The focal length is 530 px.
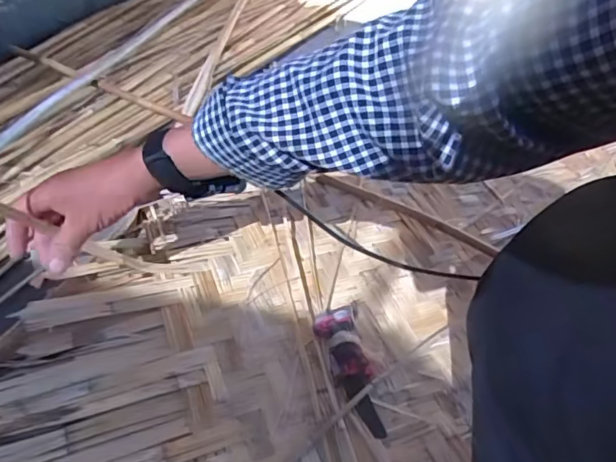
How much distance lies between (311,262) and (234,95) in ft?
1.06

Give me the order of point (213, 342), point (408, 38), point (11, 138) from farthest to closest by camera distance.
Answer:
point (11, 138), point (213, 342), point (408, 38)

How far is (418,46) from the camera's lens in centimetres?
32.9

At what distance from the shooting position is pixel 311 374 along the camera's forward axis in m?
0.58

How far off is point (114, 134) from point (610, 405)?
773mm

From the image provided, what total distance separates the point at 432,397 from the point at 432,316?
12.1 centimetres

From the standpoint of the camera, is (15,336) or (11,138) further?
(11,138)

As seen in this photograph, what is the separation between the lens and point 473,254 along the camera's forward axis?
2.459 feet

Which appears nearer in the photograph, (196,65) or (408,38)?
(408,38)

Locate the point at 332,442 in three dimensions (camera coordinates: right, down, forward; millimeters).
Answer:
(24, 207, 518)

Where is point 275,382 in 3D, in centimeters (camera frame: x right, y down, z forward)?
(-3.4, 16.2, 56.6)

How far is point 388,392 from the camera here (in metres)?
0.57

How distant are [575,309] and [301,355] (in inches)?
16.23

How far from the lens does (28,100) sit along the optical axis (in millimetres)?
848

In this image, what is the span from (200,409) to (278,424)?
0.08 m

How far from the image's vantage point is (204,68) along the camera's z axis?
3.343 ft

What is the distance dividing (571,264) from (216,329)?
1.443 feet

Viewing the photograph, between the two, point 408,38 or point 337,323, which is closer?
point 408,38

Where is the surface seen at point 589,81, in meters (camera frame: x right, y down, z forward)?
(0.136, -0.072, 0.255)

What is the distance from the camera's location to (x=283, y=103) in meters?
0.39

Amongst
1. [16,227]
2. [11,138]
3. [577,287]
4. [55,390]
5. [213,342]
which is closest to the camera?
[577,287]

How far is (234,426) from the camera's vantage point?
0.52m

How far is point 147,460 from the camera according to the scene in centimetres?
48.6
